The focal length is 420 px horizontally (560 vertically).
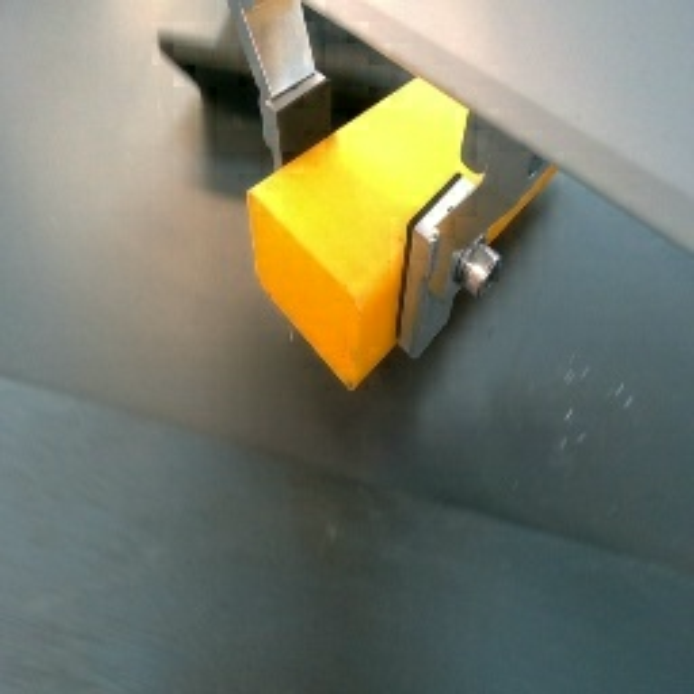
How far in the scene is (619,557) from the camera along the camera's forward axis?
128 millimetres

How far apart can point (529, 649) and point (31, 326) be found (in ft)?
0.64

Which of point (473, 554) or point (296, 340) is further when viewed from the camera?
point (296, 340)

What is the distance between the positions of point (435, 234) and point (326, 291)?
3.3cm

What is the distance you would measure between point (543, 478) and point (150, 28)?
0.921 feet

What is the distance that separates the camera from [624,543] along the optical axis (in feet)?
0.47

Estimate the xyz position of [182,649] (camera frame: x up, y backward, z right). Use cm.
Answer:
(-4.4, -8.2, -3.0)

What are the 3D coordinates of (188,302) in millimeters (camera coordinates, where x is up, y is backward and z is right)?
(14, -178, -64)

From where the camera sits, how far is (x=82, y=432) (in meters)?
0.13

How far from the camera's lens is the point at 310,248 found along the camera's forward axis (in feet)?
0.40

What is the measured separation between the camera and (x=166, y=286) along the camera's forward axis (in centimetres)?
18.1

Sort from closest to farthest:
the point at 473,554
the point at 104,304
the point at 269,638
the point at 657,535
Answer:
the point at 269,638 → the point at 473,554 → the point at 657,535 → the point at 104,304

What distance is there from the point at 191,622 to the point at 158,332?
4.19 inches

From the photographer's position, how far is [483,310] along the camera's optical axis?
7.05 inches

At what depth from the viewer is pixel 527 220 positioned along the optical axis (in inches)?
7.84

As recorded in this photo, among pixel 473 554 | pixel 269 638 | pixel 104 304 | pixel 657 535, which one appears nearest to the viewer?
pixel 269 638

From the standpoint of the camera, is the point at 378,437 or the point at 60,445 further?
the point at 378,437

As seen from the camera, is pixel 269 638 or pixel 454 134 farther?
pixel 454 134

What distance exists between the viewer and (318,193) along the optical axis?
135 millimetres

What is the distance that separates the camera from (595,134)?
0.205ft

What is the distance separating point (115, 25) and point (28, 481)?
231 millimetres

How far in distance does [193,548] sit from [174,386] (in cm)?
7.1

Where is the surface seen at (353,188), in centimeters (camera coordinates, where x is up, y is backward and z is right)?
(3.8, -13.6, 0.5)
